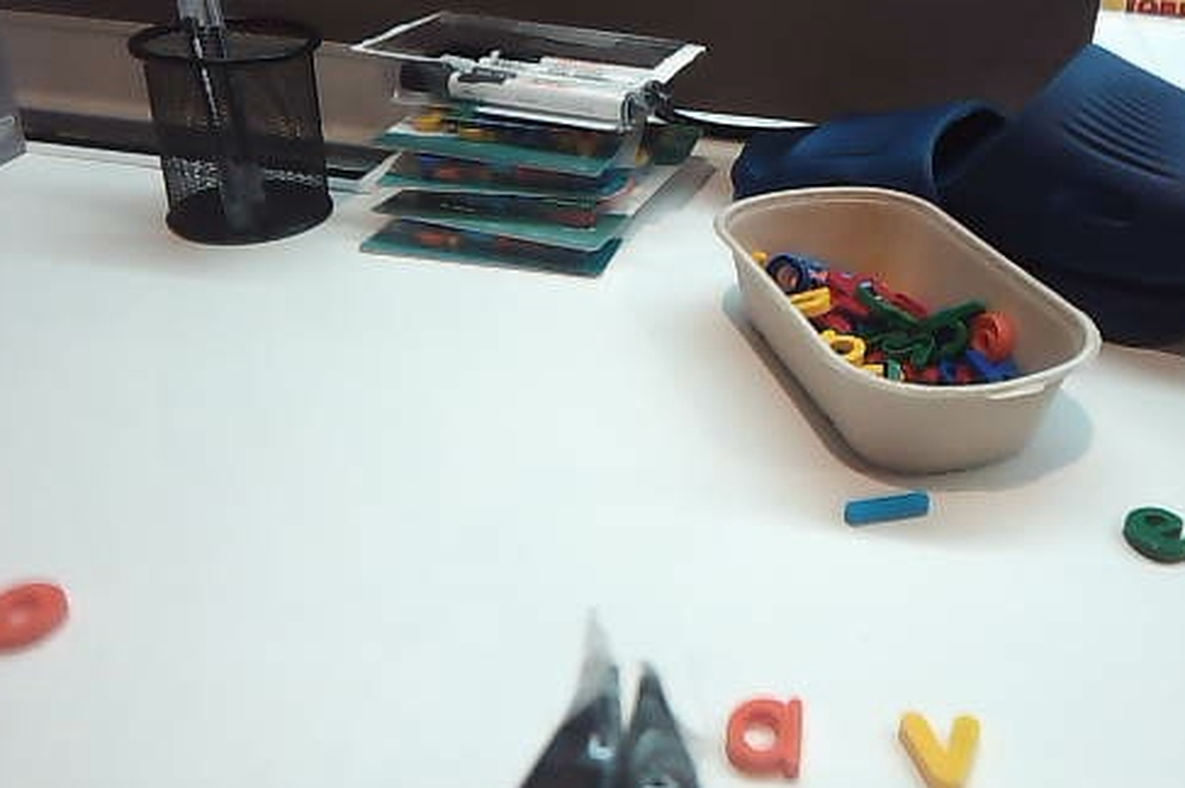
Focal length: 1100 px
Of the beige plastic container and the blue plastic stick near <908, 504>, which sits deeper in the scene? beige plastic container
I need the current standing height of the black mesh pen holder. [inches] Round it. 4
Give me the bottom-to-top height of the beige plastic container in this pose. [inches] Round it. 2
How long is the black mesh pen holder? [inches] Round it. 4
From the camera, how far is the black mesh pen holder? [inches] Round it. 22
